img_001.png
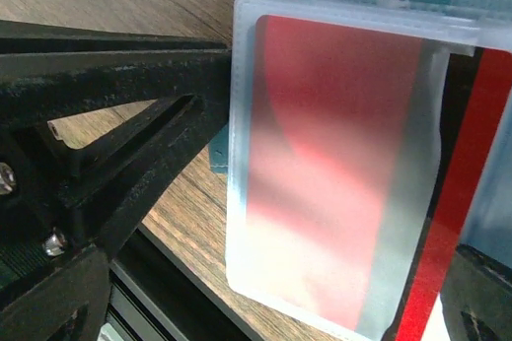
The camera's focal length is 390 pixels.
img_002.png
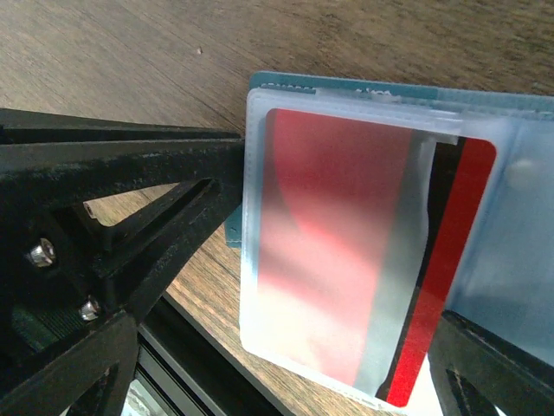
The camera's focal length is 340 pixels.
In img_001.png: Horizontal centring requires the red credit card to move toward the left.
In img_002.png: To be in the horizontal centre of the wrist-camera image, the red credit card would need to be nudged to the left.
